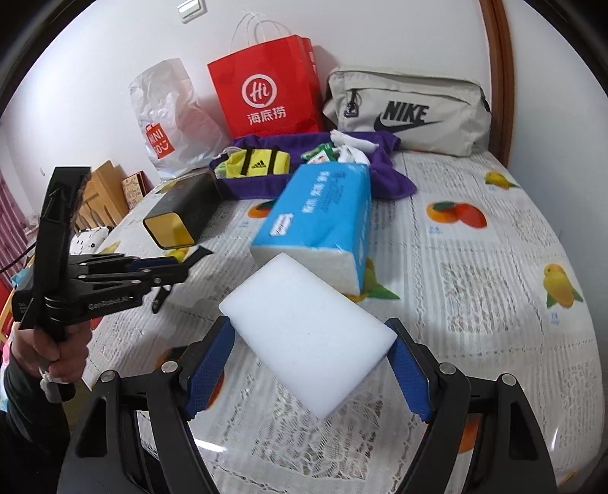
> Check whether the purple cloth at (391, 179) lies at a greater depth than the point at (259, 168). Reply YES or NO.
NO.
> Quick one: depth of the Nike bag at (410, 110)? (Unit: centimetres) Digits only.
35.1
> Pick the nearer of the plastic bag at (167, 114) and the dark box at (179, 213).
dark box
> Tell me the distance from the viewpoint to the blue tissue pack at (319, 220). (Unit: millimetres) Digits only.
188
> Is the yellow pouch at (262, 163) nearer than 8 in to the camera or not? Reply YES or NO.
NO.
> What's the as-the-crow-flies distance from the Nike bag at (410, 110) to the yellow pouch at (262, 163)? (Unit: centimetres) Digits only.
29.9
